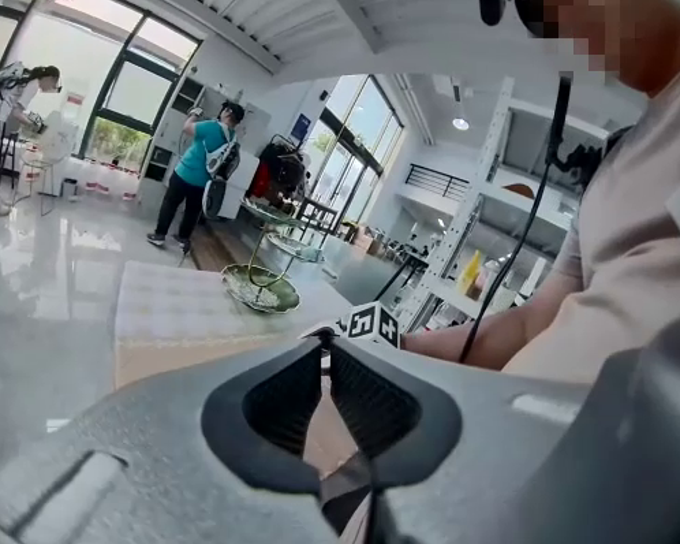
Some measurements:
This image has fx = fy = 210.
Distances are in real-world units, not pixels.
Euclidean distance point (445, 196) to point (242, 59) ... 597.4 centimetres
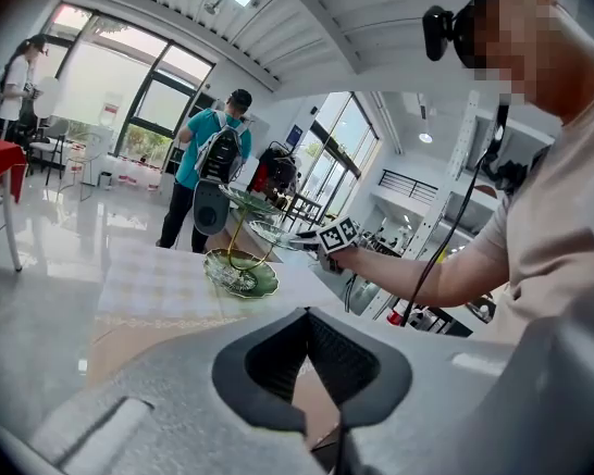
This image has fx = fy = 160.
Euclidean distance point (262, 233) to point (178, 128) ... 329.8 centimetres
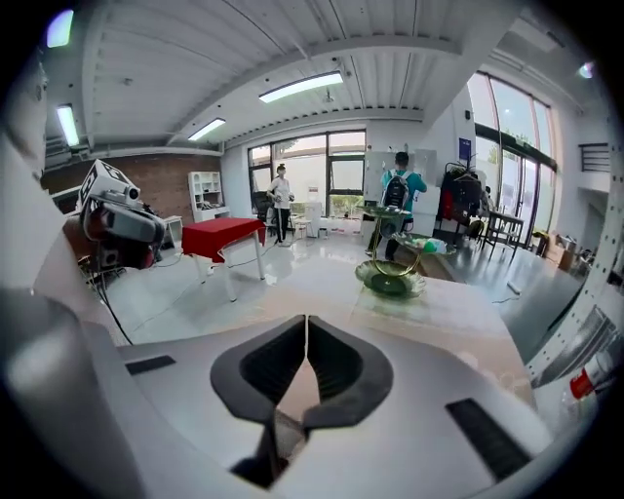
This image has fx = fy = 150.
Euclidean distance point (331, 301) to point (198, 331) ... 137.5 centimetres
